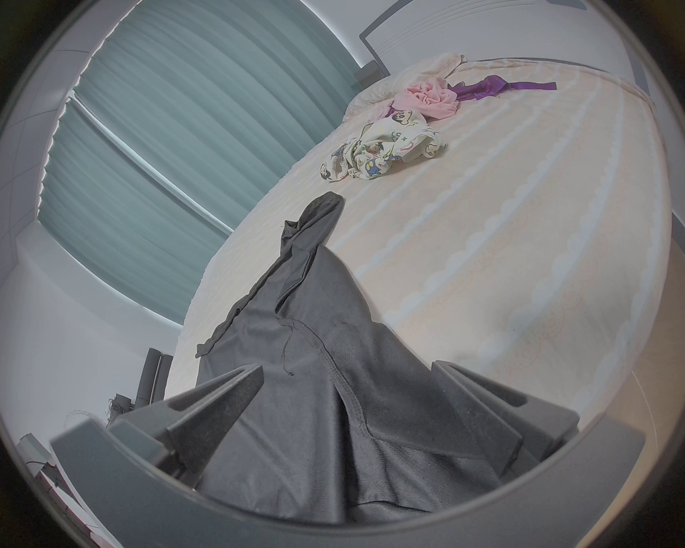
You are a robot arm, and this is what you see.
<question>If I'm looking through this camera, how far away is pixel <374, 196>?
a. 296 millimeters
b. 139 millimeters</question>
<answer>a</answer>
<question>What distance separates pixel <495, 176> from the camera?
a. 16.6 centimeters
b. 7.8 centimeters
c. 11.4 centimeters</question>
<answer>a</answer>
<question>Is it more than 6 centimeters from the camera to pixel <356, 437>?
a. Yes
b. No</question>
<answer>a</answer>
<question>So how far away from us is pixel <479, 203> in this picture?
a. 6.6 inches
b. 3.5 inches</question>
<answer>a</answer>
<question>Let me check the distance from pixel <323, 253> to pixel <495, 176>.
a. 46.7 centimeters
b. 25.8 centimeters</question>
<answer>b</answer>
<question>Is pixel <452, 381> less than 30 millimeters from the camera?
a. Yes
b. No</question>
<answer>b</answer>
